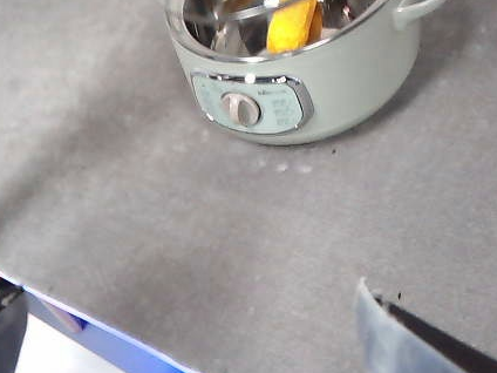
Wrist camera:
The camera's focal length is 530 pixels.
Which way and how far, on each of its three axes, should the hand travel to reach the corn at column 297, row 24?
92 mm to the right; 44 mm up; 411 mm forward

